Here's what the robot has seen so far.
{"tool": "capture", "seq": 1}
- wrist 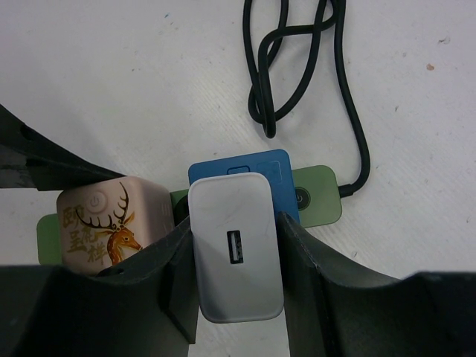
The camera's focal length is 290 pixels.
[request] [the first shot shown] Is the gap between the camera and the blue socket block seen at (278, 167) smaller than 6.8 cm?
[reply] No
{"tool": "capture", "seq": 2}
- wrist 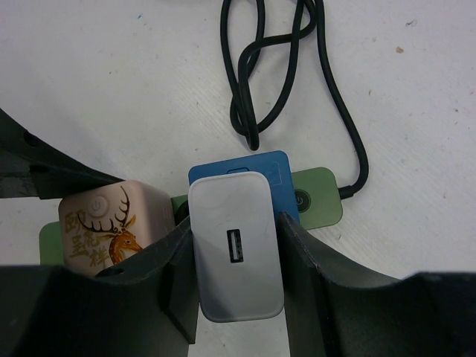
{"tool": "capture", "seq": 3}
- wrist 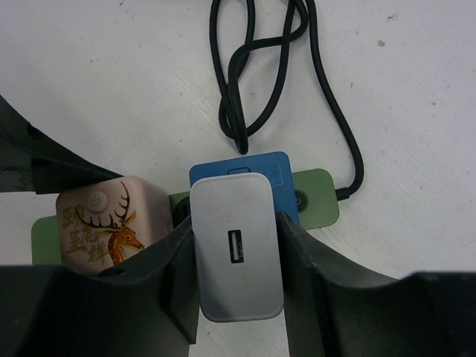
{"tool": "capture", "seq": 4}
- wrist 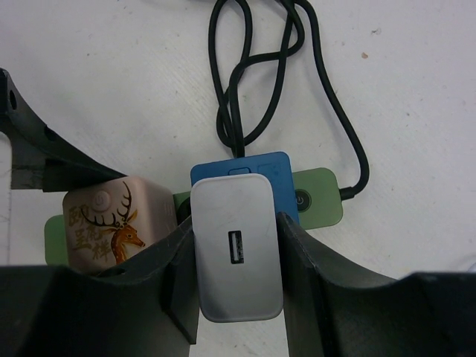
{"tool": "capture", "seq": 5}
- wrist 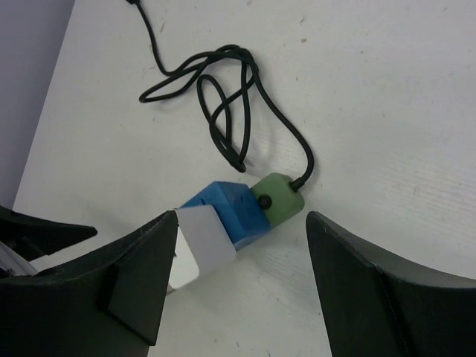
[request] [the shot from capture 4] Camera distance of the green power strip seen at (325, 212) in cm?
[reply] 22.8 cm
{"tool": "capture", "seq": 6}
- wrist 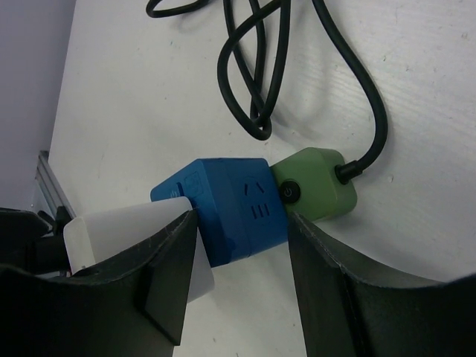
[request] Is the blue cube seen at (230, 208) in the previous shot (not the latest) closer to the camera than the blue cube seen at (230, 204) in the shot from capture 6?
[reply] No
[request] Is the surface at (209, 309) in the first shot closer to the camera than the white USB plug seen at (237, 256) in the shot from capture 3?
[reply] Yes
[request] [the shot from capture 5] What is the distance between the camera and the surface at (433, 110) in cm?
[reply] 26.8 cm
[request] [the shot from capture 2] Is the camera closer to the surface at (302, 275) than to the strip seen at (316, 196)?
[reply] Yes
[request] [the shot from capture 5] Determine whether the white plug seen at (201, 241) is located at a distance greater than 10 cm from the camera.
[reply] Yes
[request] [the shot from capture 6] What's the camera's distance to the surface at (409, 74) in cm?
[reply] 17.4 cm
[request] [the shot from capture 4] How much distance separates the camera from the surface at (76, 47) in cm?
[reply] 28.4 cm
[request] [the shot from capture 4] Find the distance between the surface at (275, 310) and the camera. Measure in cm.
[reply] 11.1 cm
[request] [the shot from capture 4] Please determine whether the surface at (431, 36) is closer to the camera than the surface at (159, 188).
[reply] No
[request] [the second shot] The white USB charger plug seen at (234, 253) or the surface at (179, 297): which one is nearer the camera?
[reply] The surface at (179, 297)
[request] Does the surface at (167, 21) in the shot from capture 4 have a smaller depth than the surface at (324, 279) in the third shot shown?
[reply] No
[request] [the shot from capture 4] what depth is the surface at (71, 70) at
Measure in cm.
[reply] 28.3 cm
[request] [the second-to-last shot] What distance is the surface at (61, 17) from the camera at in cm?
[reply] 64.0 cm
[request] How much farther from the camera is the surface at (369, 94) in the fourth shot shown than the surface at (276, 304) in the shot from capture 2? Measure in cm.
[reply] 17.2 cm
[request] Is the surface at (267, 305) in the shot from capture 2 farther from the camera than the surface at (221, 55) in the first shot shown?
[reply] No
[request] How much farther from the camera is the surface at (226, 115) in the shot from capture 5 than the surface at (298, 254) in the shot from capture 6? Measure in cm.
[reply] 26.3 cm
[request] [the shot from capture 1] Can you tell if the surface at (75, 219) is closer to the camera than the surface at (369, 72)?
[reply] Yes
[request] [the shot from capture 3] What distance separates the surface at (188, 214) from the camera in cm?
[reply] 23.1 cm
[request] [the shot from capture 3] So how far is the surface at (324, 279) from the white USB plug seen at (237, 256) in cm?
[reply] 5.2 cm
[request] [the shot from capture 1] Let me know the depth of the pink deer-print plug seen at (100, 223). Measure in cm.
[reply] 17.3 cm
